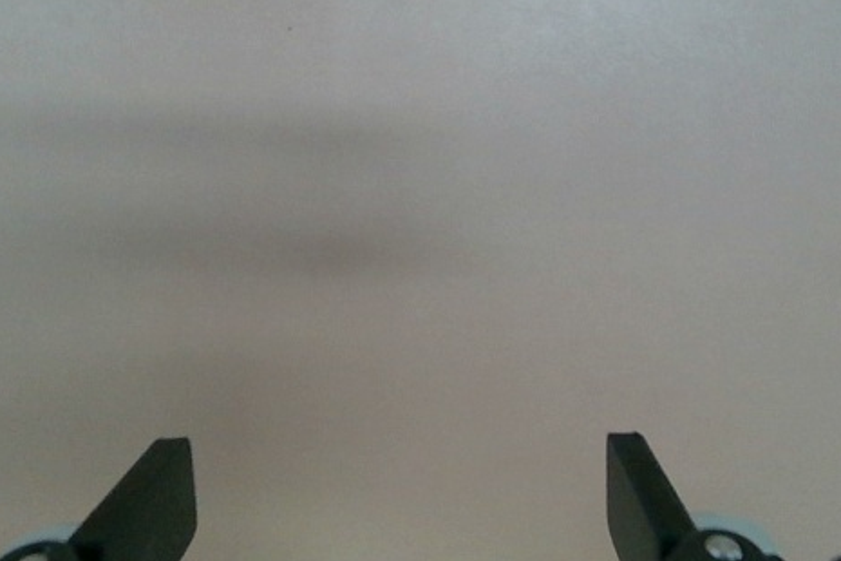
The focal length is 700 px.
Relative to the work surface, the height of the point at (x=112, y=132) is 0.0 in.
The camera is 22.7 in above the work surface.
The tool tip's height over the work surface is 16.8 in.
